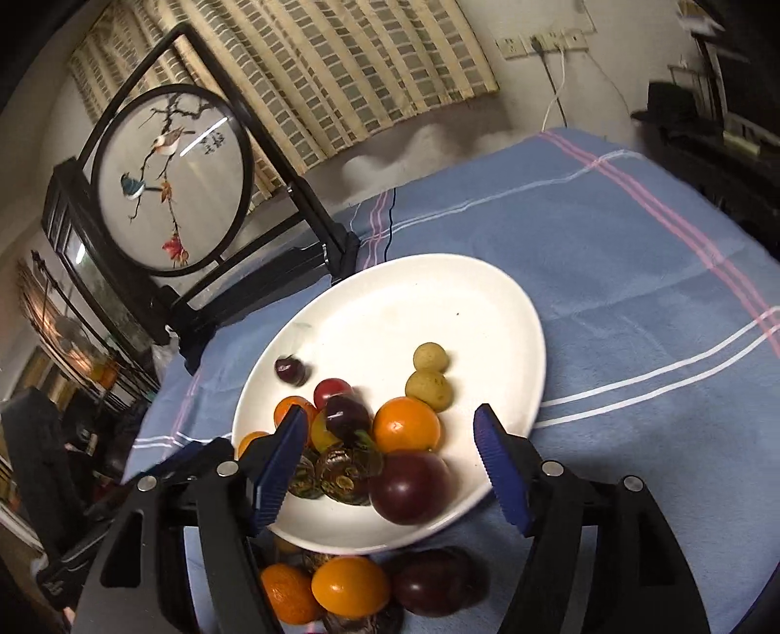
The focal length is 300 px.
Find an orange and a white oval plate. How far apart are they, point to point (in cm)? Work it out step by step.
Orange: at (404, 423), depth ≈ 15.5 cm
White oval plate: at (361, 333), depth ≈ 28.2 cm
Offset in the image plane ≈ 5.9 cm
Depth offset = 28.2 − 15.5 = 12.7 cm
Total distance = √(offset in the image plane² + depth offset²) = √(5.9² + 12.7²) = 14.0 cm
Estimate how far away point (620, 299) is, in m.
0.174
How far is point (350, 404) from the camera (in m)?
0.154
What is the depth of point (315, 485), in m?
0.170
